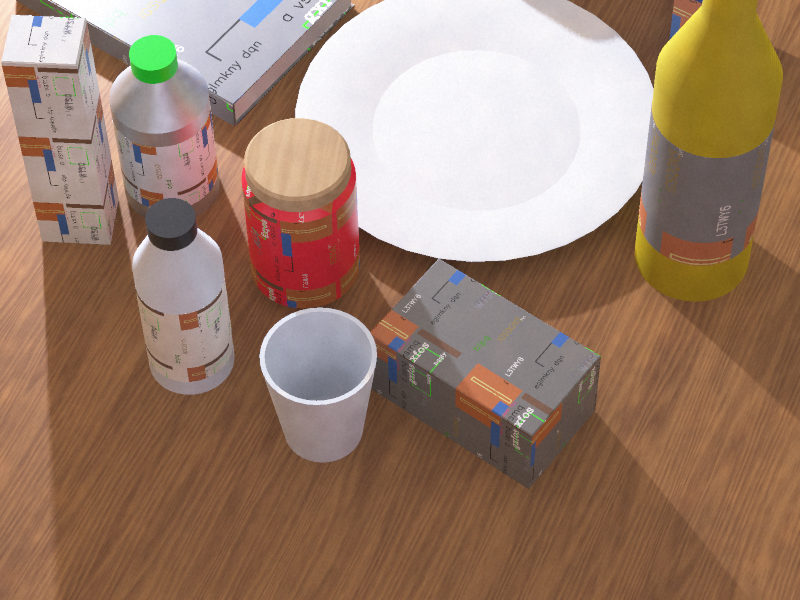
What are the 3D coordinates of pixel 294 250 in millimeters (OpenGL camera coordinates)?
(-67, 31, -1473)

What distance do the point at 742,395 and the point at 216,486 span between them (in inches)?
13.37

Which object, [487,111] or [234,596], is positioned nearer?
[234,596]

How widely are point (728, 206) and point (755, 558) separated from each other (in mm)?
218

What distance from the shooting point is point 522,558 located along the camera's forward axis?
4.663ft

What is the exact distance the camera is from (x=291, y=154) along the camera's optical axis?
1.455 meters

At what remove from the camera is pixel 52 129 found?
1466mm

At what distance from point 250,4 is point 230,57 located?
0.168ft

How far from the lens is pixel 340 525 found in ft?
4.712

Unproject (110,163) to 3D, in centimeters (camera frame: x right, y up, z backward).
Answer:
(-19.2, 9.1, -154.7)

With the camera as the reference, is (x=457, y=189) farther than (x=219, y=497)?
Yes

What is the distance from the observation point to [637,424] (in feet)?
4.844

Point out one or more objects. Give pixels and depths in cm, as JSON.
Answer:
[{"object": "bottle", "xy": [183, 301], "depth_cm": 141.0}, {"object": "box", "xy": [61, 128], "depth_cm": 146.5}]

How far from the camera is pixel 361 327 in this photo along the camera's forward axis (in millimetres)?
1421

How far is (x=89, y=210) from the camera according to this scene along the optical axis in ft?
5.030

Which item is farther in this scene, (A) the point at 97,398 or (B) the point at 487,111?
(B) the point at 487,111

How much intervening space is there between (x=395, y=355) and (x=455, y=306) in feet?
0.165

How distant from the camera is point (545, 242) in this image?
1.539m
